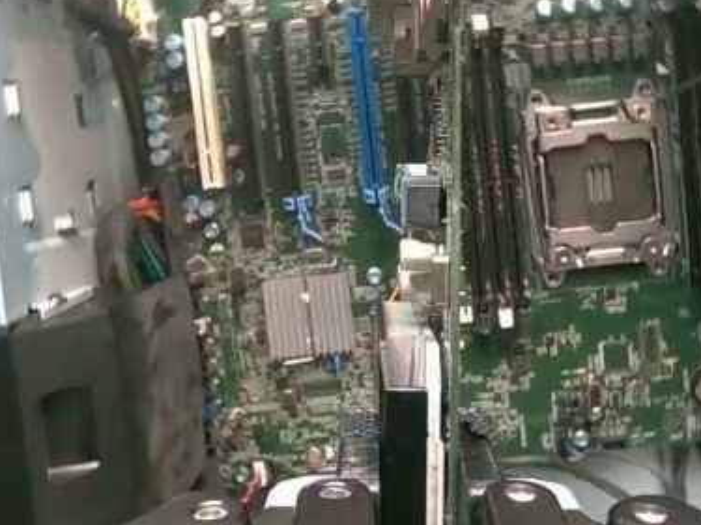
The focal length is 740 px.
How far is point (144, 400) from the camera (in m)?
0.294
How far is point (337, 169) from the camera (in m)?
0.384
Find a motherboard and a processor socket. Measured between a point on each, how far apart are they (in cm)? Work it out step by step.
Motherboard: at (619, 320), depth ≈ 38.9 cm
Processor socket: at (599, 156), depth ≈ 38.0 cm
Offset in the image plane ≈ 8.7 cm
Depth offset = 38.9 − 38.0 = 0.9 cm
Straight-line distance = √(offset in the image plane² + depth offset²) = √(8.7² + 0.9²) = 8.7 cm
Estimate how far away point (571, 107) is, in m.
0.376
